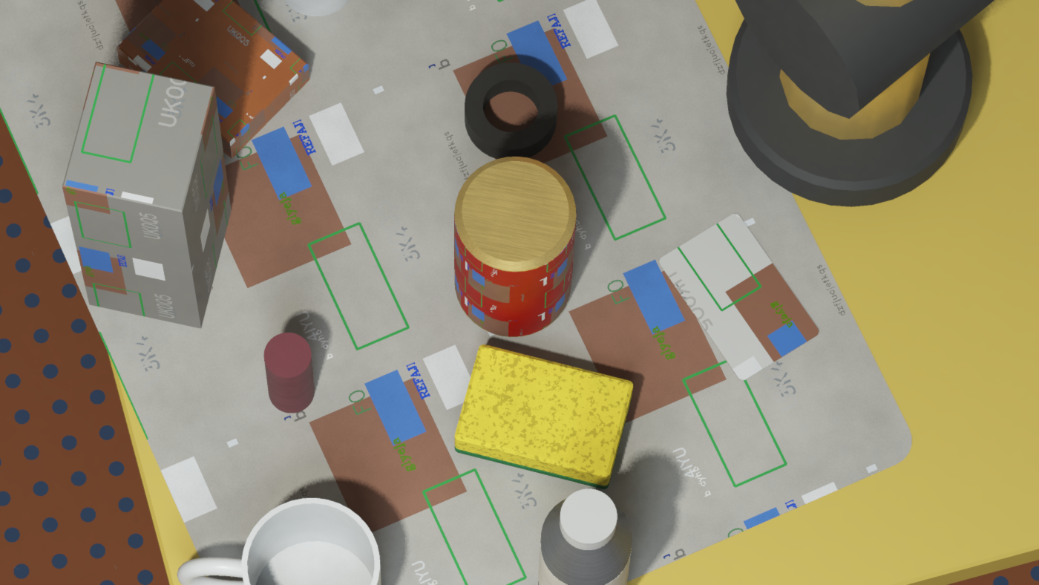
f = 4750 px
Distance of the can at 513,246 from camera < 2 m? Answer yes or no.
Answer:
no
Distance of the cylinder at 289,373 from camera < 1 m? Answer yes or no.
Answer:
no
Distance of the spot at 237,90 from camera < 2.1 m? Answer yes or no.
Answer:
no
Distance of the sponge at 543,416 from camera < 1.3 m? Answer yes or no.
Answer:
no
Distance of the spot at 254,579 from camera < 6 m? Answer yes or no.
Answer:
yes
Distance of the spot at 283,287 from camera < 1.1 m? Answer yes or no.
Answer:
no
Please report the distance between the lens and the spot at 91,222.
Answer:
The distance from the camera to the spot at 91,222 is 2.54 m.
